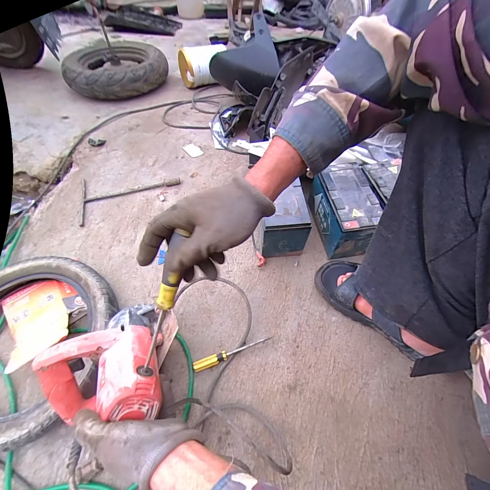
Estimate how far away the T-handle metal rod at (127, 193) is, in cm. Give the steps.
Edge pixels: (78, 224), (180, 179)
Actual size parallel to the image plane ≈ 32.4 cm
Size in pixels = √((180 − 78)² + (224 − 179)²) = 111 px
Focal length ≈ 250 px
Depth = focal length × actual size / size in pixels = 250 × 32.4 / 111 = 73.0 cm
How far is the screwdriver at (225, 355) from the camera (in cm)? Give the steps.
Edge pixels: (192, 368), (271, 337)
Actual size parallel to the image plane ≈ 17.0 cm
Size in pixels = √((271 − 192)² + (368 − 337)²) = 85 px
Depth = focal length × actual size / size in pixels = 250 × 17.0 / 85 = 50.0 cm
